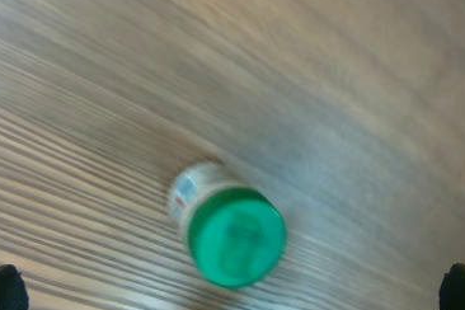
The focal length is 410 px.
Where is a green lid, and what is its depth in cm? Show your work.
Position in the image: (235, 235)
Edges: (201, 272), (269, 203)
Apparent size = √((269 - 201)² + (272 - 203)²) = 97 px
Physical size ≈ 6.2 cm
Depth = focal length · physical size / apparent size = 410 · 6.2 / 97 = 26.2 cm
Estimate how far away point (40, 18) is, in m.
0.271
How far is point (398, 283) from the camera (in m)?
0.459
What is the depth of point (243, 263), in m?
0.275
